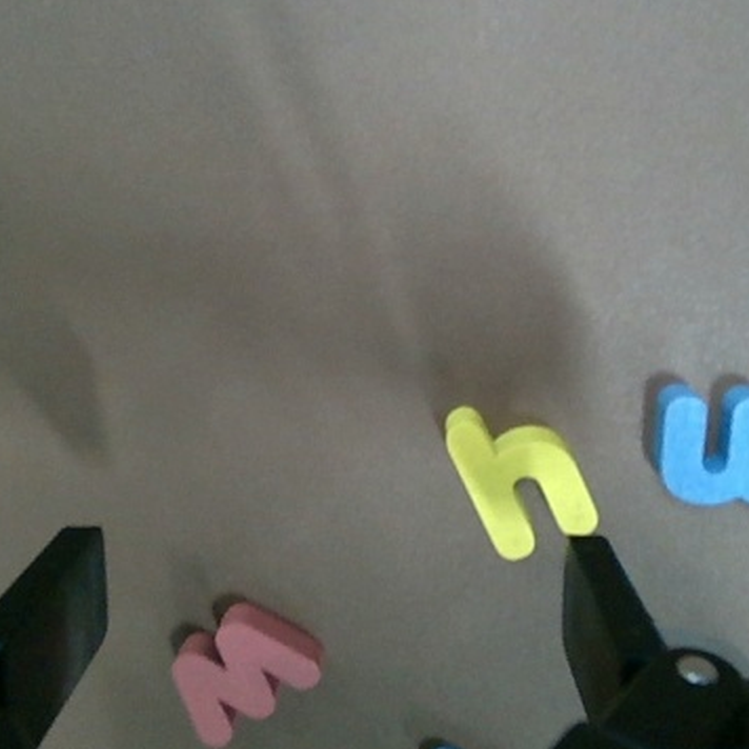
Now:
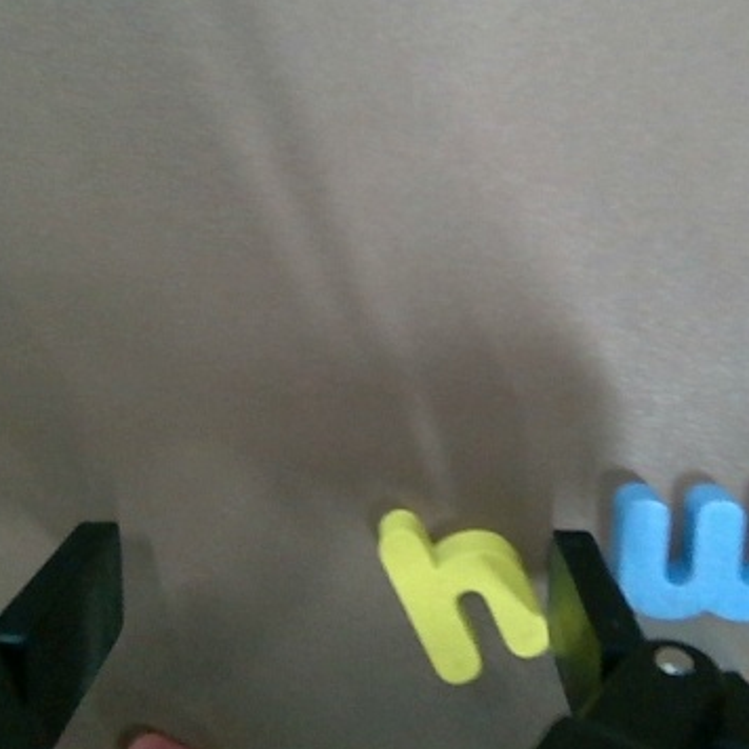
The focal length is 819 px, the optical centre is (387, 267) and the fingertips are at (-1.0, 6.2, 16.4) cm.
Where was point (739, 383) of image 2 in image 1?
out of view
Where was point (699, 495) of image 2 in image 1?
[735, 395]
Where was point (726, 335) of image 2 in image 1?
out of view
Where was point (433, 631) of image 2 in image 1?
[493, 513]
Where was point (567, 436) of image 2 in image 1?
[614, 343]
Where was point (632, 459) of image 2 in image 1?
[674, 363]
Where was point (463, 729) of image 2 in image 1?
[518, 598]
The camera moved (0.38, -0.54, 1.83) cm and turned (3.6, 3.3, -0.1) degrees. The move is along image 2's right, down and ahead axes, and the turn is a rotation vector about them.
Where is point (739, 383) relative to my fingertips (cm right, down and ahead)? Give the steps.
Same point in image 1: out of view, so can't triangulate
Depth ≈ 15.1 cm
Right of the camera = (x - centre x) · depth / focal length = (739 - 387) · 15.1 / 819 = 6.5 cm
Down from the camera = (y - centre y) · depth / focal length = (383 - 267) · 15.1 / 819 = 2.1 cm
Offset = (right, down, depth) - fingertips = (6.5, 2.1, 15.1) - (-1.0, 6.2, 16.4) = (7.5, -4.1, -1.3) cm
Would the fingertips close on that exact spot? no
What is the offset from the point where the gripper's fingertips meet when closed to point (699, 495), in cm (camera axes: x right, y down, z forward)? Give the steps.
Same point in image 1: (735, 395)
Lens distortion: small
Without the rotation = (735, 395) rotated by (-3.6, -3.3, 0.1) degrees = (684, 445)
Parallax in y = 445 - 495 = -50 px
Pixels from centre = 445 - 267 = 178 px
Depth = (focal length · move down - pixels from centre · move ahead) / parallax = (819 · (-0.54) - 178 · 1.83) / (-50) = (-442.26 - 325.74) / (-50) = -768 / (-50) = 15.4 cm
Right of the camera = (x - centre x) · depth / focal length = (699 - 387) · 15.4 / 819 = 5.9 cm
Down from the camera = (y - centre y) · depth / focal length = (495 - 267) · 15.4 / 819 = 4.3 cm
Offset = (right, down, depth) - fingertips = (5.9, 4.3, 15.4) - (-1.0, 6.2, 16.4) = (6.9, -1.9, -1.0) cm
Would the fingertips close on that exact spot? no
